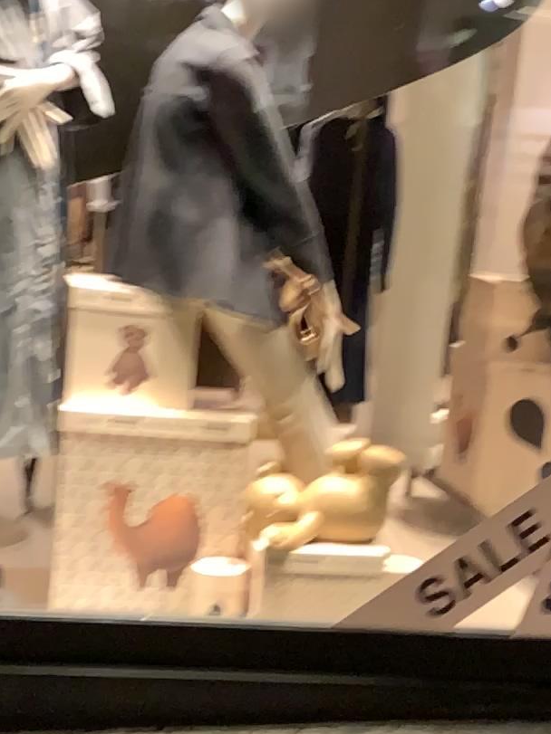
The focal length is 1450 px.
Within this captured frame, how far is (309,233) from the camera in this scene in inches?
137

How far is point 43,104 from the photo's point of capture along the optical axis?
3.35 m

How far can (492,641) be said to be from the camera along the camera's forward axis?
3205mm

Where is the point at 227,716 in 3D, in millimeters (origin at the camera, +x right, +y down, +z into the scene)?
(-105, 766, 3126)

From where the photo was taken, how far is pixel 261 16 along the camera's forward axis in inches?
135

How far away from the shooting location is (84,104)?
347cm

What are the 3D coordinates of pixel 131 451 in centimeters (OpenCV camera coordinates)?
(-34, 20, 344)

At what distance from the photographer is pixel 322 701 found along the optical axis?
3.17 metres

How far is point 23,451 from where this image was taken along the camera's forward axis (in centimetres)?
335

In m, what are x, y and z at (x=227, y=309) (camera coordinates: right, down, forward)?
(-0.11, -0.14, 3.45)

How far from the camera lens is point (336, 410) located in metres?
3.49

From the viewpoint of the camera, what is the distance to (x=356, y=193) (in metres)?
3.51
